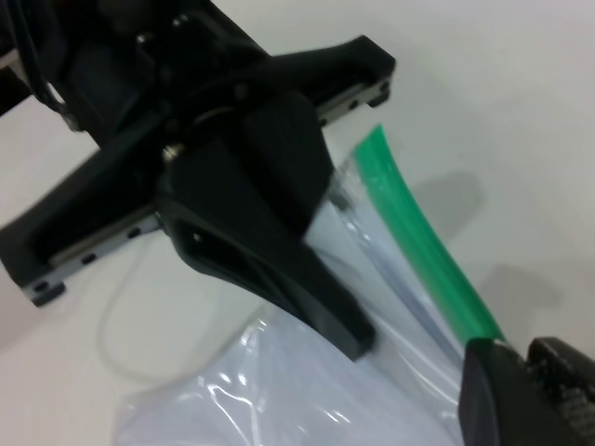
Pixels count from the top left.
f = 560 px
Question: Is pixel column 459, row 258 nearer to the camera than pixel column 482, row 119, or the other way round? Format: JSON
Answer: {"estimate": "pixel column 459, row 258"}

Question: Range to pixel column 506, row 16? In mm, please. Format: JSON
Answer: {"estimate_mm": 283}

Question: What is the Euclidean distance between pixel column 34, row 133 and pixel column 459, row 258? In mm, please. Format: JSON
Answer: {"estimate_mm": 344}

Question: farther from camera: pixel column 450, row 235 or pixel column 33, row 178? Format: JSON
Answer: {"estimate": "pixel column 33, row 178"}

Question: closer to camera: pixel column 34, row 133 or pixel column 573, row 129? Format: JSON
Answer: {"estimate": "pixel column 573, row 129"}

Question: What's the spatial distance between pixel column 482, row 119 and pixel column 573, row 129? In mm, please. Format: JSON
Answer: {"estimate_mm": 38}

